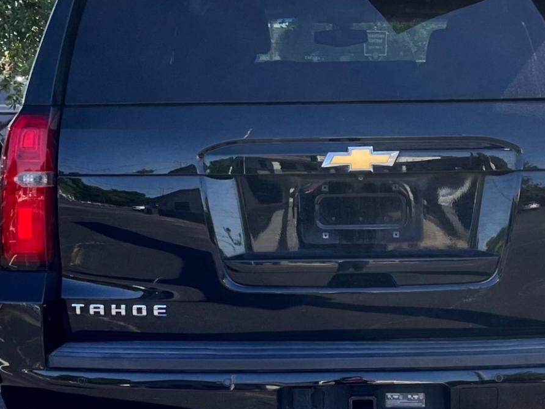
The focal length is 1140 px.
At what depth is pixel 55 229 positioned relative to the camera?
320 cm

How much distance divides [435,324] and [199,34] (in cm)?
106

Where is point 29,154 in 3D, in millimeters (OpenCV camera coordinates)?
(-674, -138, 3200)

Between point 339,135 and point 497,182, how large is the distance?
45 centimetres

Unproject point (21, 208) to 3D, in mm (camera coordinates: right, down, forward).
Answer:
(-698, 10, 3214)

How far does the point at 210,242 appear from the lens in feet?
10.3

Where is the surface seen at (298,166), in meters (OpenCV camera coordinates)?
(0.07, -0.10, 3.12)

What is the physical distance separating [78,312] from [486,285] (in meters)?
1.13

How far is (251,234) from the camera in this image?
10.3ft

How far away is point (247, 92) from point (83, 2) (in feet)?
1.83

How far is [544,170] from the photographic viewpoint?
310cm

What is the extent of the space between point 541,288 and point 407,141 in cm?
55

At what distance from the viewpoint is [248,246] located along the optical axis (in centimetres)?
315

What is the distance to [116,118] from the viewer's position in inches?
125

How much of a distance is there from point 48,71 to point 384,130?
3.15ft

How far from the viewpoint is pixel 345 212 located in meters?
3.14

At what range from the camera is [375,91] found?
315 centimetres

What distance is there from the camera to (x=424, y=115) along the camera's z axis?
3115mm
